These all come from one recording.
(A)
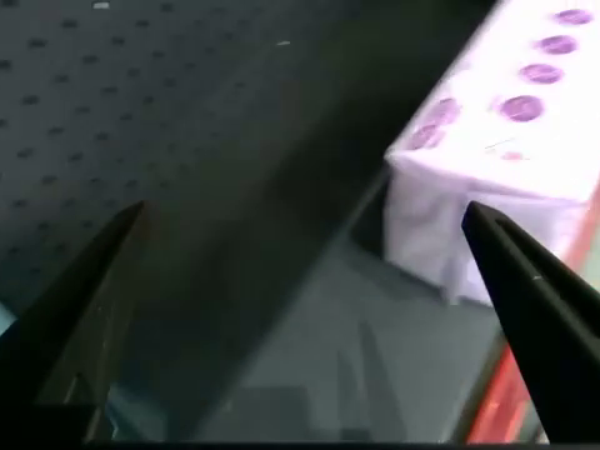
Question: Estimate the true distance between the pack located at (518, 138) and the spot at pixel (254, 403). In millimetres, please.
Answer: Around 210 mm

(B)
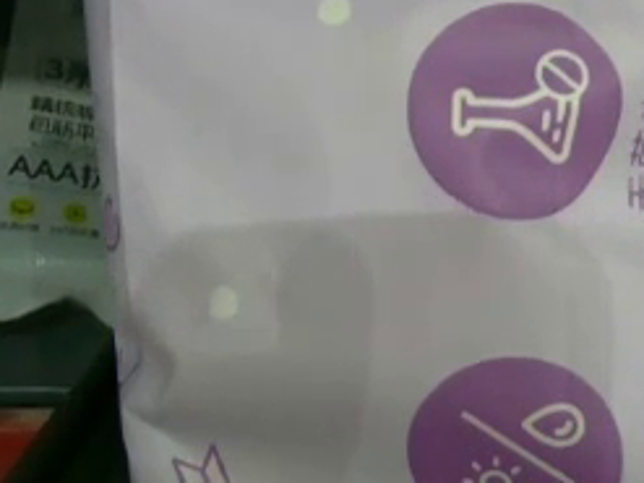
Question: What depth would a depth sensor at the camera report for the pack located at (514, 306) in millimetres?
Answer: Around 81 mm

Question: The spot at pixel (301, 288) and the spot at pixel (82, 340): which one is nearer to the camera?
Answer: The spot at pixel (301, 288)

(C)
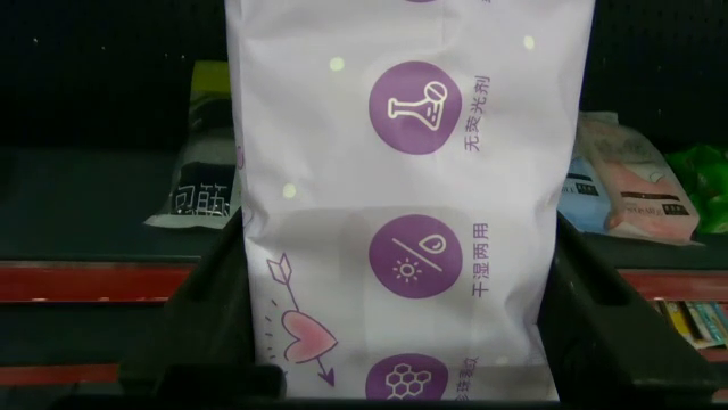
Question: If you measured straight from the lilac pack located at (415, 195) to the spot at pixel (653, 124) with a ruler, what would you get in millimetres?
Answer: Around 716 mm

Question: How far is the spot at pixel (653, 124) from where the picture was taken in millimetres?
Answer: Around 607 mm

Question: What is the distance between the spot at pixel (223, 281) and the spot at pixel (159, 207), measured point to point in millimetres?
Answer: Around 343 mm

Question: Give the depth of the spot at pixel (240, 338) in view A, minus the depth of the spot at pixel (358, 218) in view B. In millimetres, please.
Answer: 201 mm

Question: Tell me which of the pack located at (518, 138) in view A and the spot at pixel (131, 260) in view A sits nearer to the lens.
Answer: The spot at pixel (131, 260) in view A

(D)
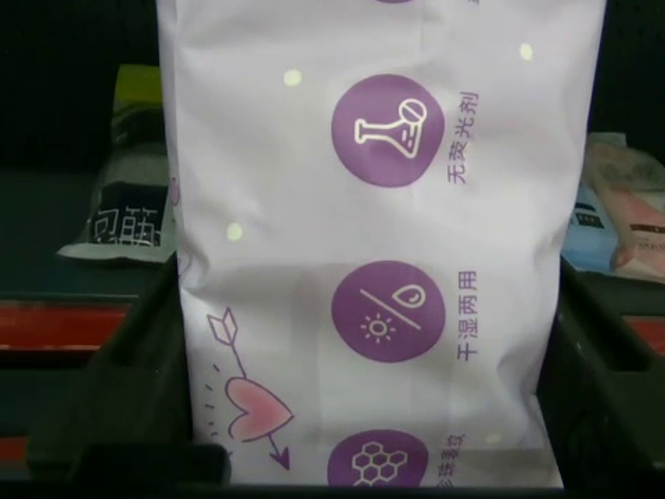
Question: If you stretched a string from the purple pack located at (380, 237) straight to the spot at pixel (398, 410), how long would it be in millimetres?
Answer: Around 35 mm

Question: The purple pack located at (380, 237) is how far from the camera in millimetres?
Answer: Around 82 mm

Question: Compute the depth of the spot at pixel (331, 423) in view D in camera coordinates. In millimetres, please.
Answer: Around 89 mm

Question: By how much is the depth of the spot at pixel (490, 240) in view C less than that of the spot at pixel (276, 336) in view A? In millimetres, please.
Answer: 194 mm

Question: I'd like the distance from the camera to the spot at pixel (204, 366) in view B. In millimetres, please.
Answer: Around 85 mm

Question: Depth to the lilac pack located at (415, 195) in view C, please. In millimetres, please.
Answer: Around 82 mm

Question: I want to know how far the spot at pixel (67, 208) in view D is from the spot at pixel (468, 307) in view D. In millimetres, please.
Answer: Around 405 mm

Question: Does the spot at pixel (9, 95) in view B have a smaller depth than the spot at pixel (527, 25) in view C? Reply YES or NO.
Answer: NO

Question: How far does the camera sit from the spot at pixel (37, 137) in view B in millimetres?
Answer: Around 348 mm

